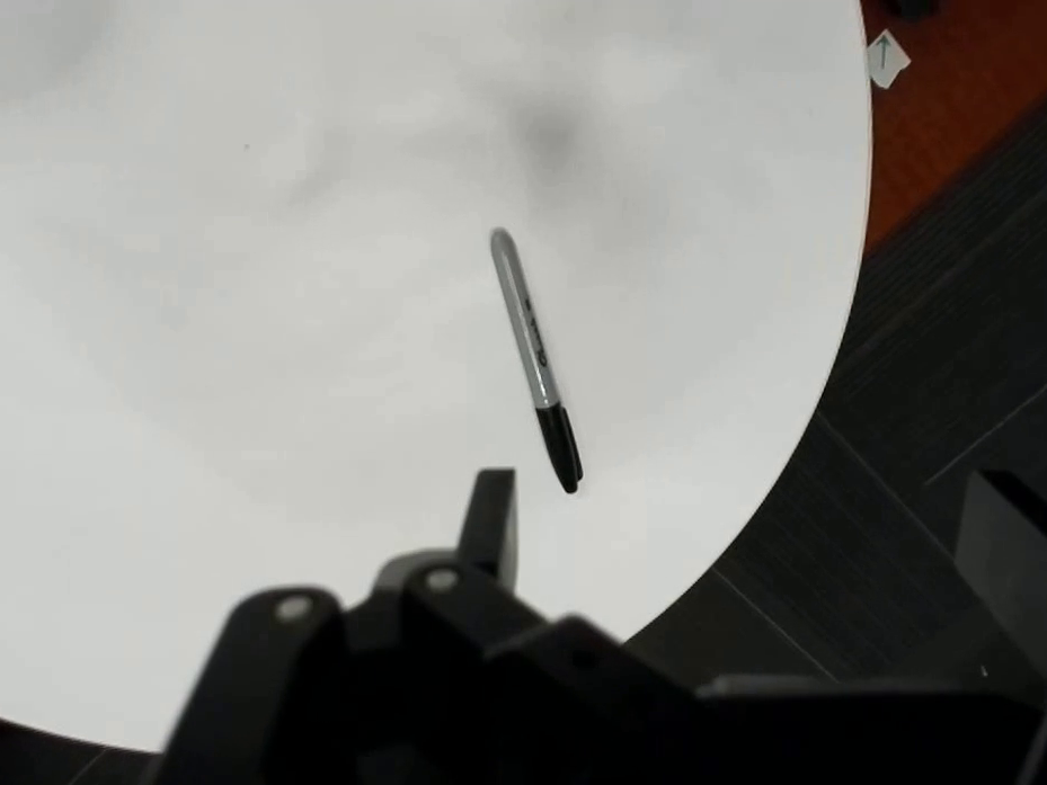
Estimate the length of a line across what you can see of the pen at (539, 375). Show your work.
Actual size ≈ 14.0 cm
Endpoints: (494, 230), (575, 491)
Size in pixels = √((575 − 494)² + (491 − 230)²) = 273 px
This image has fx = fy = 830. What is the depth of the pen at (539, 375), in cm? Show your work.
Depth = focal length × actual size ÷ size in pixels = 830 × 14.0 ÷ 273 = 42.6 cm
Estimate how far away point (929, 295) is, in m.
1.165
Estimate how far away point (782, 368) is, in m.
0.428
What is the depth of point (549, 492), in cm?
44.2
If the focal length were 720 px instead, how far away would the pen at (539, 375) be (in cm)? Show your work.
Depth = focal length × actual size ÷ size in pixels = 720 × 14.0 ÷ 273 = 36.9 cm
